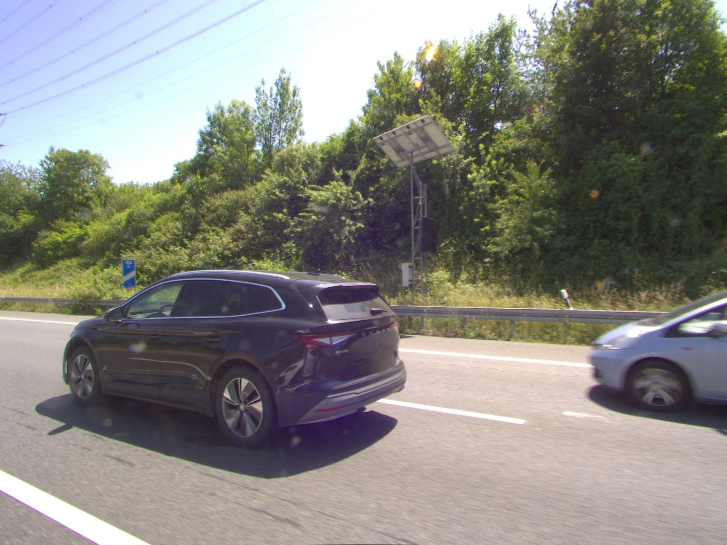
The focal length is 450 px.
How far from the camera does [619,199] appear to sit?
14742 mm

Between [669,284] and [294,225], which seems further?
[294,225]

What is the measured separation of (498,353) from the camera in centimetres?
953

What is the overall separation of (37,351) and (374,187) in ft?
49.3

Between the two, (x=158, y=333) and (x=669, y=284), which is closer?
(x=158, y=333)

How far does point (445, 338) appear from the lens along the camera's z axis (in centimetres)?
1219

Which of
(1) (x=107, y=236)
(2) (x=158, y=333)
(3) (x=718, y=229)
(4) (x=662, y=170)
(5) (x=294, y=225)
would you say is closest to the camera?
(2) (x=158, y=333)

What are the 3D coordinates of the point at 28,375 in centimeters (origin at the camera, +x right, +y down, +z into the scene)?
(-545, 161, 720)

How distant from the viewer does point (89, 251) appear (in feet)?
112

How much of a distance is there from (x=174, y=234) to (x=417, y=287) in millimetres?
17659

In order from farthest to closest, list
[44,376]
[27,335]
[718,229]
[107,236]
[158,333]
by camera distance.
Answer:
[107,236] > [718,229] > [27,335] > [44,376] > [158,333]

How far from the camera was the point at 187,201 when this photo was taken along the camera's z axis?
29715mm

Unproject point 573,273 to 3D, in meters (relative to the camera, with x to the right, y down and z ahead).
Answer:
(7.06, 0.03, 14.99)

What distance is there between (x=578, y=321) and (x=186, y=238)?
75.7 ft

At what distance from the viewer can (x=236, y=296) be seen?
174 inches

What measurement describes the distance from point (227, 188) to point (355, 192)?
1444 cm

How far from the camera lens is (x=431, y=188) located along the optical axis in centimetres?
1935

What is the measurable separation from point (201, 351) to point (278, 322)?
99 cm

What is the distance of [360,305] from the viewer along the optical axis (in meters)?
4.27

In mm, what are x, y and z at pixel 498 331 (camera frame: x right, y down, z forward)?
(3673, 1547, 12115)

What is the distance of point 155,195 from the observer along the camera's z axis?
34.6 meters

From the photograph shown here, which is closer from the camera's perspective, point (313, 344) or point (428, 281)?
point (313, 344)

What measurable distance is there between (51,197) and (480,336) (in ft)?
144
